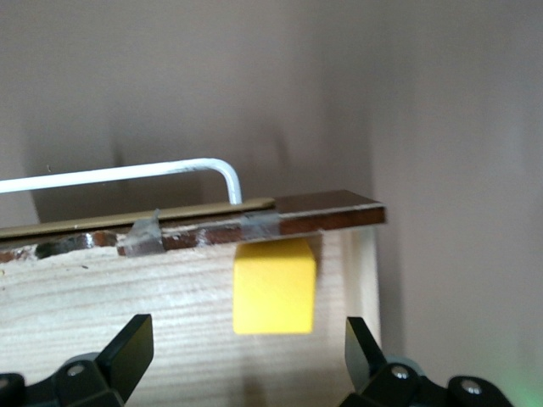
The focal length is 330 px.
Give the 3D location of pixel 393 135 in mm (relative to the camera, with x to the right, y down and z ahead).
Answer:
(125, -73, 343)

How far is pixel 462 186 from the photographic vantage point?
14.04 inches

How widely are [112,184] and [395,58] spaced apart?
1.041 feet

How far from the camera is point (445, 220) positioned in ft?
1.19

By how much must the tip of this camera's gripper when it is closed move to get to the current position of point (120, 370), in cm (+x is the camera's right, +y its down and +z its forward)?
(-4.5, 0.1, -4.5)

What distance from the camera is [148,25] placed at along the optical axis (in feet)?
1.02

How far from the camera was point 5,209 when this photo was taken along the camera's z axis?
342 millimetres

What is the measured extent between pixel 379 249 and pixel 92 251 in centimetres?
28.9

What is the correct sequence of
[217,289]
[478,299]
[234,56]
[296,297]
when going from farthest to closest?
[478,299] → [234,56] → [217,289] → [296,297]

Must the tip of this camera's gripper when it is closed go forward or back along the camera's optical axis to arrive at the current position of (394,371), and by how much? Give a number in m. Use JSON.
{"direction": "back", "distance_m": 0.060}

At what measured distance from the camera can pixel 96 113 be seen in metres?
0.33

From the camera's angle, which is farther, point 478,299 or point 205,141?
point 478,299

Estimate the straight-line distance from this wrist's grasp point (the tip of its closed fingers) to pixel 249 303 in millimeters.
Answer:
34

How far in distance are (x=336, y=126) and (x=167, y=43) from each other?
0.18 metres

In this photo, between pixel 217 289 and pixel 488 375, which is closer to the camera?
pixel 217 289

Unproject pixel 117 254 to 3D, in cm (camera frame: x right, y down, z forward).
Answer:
(-8.3, 2.7, 17.3)

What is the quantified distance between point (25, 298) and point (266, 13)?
31.7cm

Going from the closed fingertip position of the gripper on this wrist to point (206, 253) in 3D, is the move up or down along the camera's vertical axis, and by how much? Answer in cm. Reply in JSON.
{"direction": "up", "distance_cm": 2.5}

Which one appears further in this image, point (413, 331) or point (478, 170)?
point (413, 331)

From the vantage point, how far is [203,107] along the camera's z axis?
12.97 inches

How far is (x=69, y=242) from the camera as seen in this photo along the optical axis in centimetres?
17.5

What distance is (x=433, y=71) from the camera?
332 millimetres

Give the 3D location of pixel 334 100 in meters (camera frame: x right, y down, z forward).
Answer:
(0.062, -0.106, 0.333)

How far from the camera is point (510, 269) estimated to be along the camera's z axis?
0.38 metres

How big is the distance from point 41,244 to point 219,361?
0.15 meters

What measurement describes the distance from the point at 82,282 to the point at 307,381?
186 millimetres

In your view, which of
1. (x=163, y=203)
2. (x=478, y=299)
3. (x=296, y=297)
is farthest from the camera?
(x=478, y=299)
